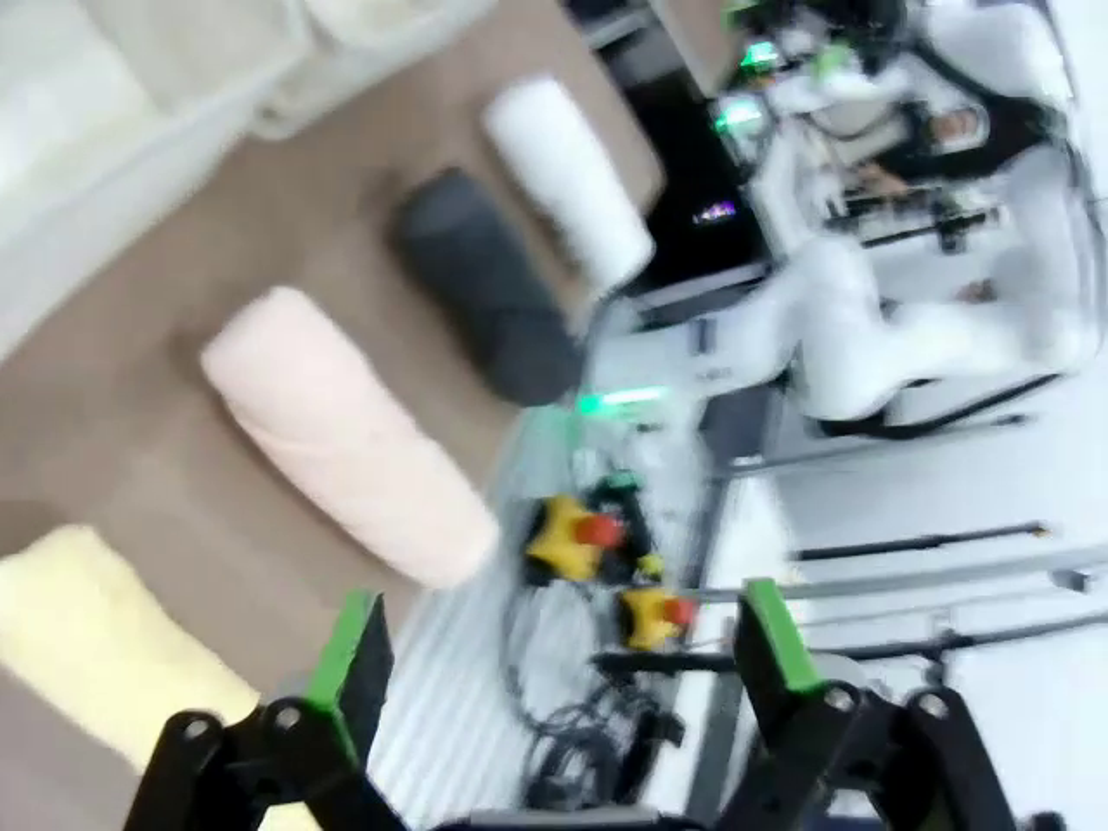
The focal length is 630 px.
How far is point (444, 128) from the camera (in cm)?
52.7
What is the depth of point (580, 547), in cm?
73.2
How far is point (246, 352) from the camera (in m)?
0.30
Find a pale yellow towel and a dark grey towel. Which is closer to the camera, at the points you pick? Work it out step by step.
Pale yellow towel: at (87, 636), depth ≈ 20.1 cm
Dark grey towel: at (452, 234), depth ≈ 42.4 cm
Depths: 20.1 < 42.4
Closer: pale yellow towel
